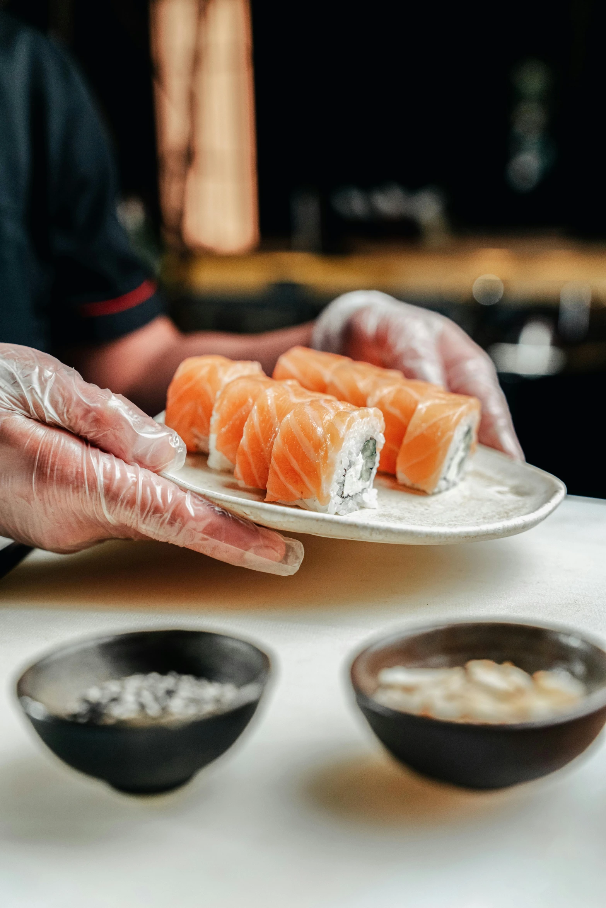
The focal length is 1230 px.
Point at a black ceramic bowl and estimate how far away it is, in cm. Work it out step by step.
Position in the image: (144, 743)
Edges: (27, 717), (262, 690)
Apparent span = sqrt((262 - 27)^2 + (717 - 690)^2) = 237 px
Physical span ≈ 8.1 cm
Depth = focal length * physical span / apparent span = 1230 * 8.1 / 237 = 42.0 cm
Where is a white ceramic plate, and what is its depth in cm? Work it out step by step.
Position in the image: (400, 509)
Edges: (167, 476), (556, 505)
Apparent span = sqrt((556 - 167)^2 + (505 - 476)^2) = 390 px
Physical span ≈ 19.2 cm
Depth = focal length * physical span / apparent span = 1230 * 19.2 / 390 = 60.6 cm
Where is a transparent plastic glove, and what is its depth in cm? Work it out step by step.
Position in the image: (419, 353)
Edges: (333, 301), (523, 453)
Apparent span = sqrt((523 - 333)^2 + (453 - 301)^2) = 243 px
Physical span ≈ 15.5 cm
Depth = focal length * physical span / apparent span = 1230 * 15.5 / 243 = 78.5 cm
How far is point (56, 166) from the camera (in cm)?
89.5
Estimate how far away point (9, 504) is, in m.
0.575
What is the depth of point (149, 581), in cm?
59.0
